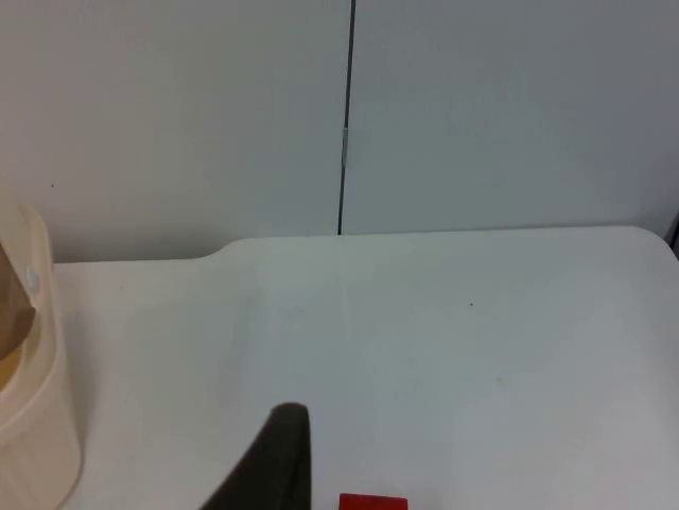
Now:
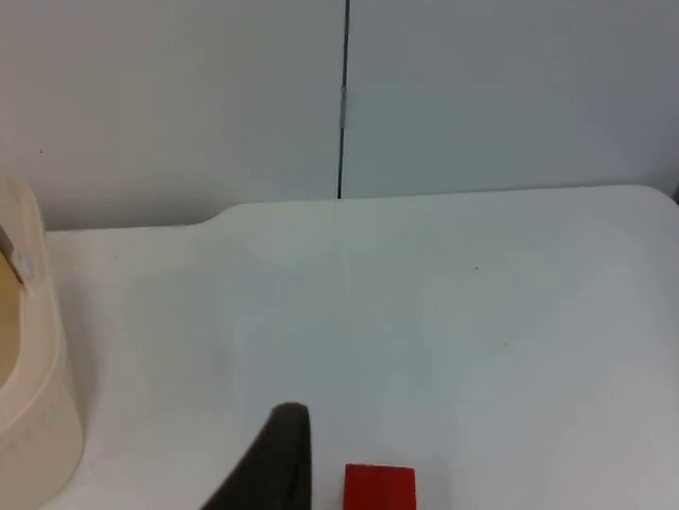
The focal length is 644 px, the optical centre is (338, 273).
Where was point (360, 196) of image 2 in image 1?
[361, 231]
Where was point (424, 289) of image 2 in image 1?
[421, 323]
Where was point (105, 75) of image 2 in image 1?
[117, 113]
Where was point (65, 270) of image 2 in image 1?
[71, 299]
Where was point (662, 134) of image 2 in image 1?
[654, 177]
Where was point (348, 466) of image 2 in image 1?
[342, 496]
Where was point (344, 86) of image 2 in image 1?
[345, 127]
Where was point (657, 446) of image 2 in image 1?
[650, 482]
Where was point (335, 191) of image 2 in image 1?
[336, 227]
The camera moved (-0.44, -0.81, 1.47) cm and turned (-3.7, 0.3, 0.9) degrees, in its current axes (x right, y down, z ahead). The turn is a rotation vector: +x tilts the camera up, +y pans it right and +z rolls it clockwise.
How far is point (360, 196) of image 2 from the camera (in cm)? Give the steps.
Match in image 1: (361, 231)
Lens distortion: small
Corrected for the turn = (361, 231) rotated by (3.7, -0.3, -0.9) degrees = (357, 189)
Parallax in y = 189 - 196 = -7 px, too small to triangulate
Depth ~ 69.9 cm
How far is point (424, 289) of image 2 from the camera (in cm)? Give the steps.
Match in image 1: (421, 323)
Lens distortion: small
Corrected for the turn = (421, 323) rotated by (3.7, -0.3, -0.9) degrees = (418, 280)
Parallax in y = 280 - 289 = -9 px, too small to triangulate
Depth ~ 62.0 cm
